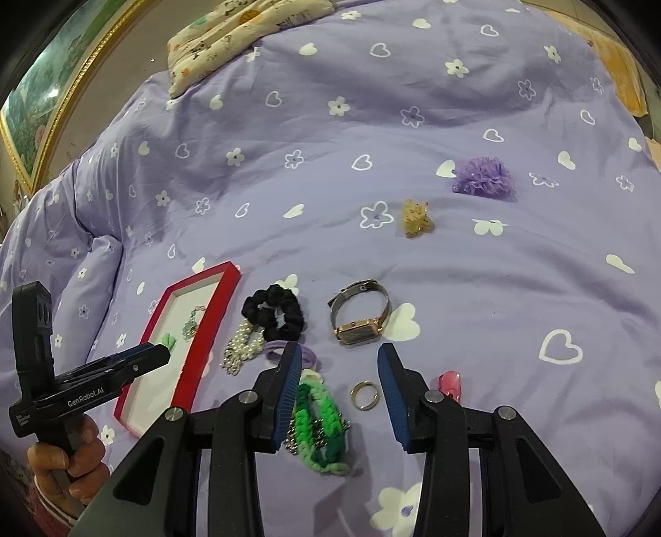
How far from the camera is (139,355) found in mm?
157

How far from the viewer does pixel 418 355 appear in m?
0.19

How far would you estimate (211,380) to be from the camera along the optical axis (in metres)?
0.26

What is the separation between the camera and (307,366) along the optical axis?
0.702 ft

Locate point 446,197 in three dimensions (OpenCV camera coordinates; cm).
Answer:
(13.4, -10.5, 27.6)

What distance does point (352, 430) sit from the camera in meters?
0.17

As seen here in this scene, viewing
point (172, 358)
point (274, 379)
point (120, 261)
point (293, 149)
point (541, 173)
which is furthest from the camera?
point (120, 261)

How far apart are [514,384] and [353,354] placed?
13.5cm

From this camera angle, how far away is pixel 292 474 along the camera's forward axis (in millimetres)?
154

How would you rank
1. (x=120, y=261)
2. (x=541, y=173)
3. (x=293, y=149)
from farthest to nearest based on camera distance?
(x=120, y=261)
(x=293, y=149)
(x=541, y=173)

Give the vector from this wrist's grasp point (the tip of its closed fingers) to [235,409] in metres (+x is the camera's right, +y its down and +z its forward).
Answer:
(-0.032, 0.003, -0.061)

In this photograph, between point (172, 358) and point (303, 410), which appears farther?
point (172, 358)

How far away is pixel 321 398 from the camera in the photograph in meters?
0.18

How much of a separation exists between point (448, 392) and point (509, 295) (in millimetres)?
100

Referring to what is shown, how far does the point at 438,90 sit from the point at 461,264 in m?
0.35

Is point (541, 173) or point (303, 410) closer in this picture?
point (303, 410)

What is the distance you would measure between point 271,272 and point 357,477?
26.8 centimetres

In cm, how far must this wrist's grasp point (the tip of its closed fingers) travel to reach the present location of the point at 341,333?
8.9

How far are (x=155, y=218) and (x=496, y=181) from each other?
746 mm

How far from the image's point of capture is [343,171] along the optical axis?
40.5cm

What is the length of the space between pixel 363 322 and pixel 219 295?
21.9 centimetres

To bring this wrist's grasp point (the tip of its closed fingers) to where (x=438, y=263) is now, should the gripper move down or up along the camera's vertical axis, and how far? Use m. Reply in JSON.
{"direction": "up", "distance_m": 0.055}

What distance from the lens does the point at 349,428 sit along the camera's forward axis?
0.558ft

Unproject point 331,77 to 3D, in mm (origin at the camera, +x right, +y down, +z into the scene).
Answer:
(-8, -398, 372)

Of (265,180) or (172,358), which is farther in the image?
(265,180)

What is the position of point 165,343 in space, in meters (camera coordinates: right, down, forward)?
(-0.279, 0.099, 0.342)

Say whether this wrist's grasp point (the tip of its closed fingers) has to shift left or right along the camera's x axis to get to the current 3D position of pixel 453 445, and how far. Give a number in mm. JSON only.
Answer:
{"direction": "right", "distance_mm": 31}
